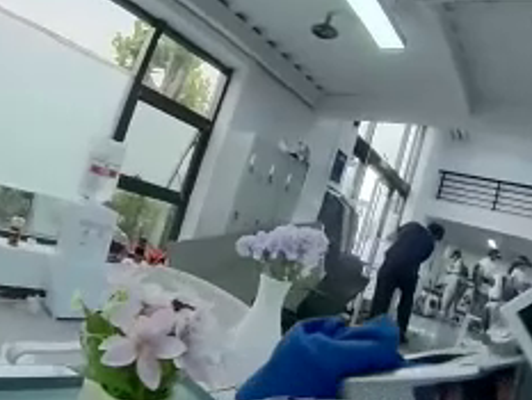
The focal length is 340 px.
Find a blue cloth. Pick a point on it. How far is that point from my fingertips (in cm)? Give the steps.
Where the fingertips would meet: at (312, 389), depth: about 11.0 cm
Blue cloth: at (327, 350), depth: about 24.4 cm
Forward = object depth - fingertip depth = 24.4 - 11.0 = 13.4 cm
Right of the fingertips: about 2.0 cm
Down from the fingertips: about 3.4 cm
Straight-line distance = sqrt(forward^2 + right^2 + down^2) = sqrt(13.4^2 + 2.0^2 + 3.4^2) = 14.0 cm
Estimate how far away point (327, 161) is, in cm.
448.3
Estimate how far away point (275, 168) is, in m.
3.431
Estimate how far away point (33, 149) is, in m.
2.377
